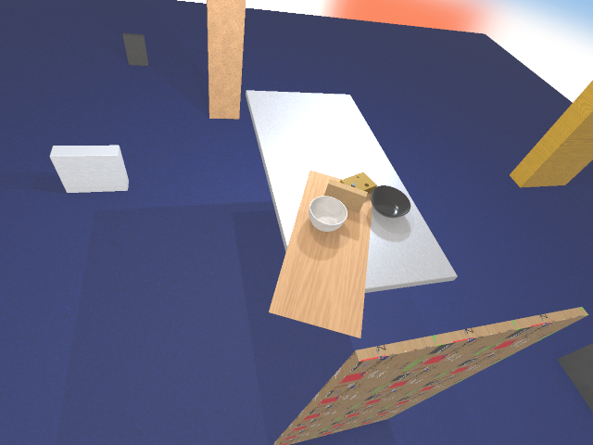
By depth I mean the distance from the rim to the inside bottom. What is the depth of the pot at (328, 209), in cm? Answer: 6 centimetres
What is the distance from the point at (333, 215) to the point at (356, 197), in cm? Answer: 10 centimetres
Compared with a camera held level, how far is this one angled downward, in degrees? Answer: 49°
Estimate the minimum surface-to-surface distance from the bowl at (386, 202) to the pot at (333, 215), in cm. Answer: 12 centimetres
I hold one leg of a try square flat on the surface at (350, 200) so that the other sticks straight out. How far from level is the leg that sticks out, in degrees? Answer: 0°
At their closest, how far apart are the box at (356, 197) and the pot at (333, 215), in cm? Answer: 3 centimetres
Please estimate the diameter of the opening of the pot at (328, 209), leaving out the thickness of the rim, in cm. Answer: 12 centimetres
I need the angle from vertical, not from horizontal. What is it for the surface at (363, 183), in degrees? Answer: 88°
